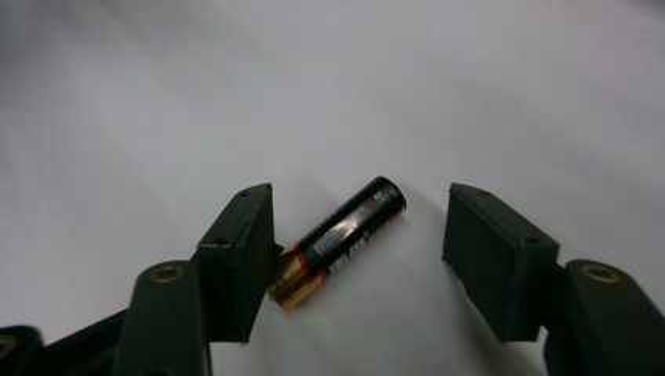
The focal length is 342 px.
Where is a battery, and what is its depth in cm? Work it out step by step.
Pixel: (337, 241)
Edges: (271, 298), (393, 185)
Span in the image = sqrt((393 - 271)^2 + (298 - 185)^2) = 166 px
Real span ≈ 5.0 cm
Distance = focal length * real span / span in the image = 342 * 5.0 / 166 = 10.3 cm
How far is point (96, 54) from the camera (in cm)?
16.8
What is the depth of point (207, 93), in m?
0.147
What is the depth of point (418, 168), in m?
0.120
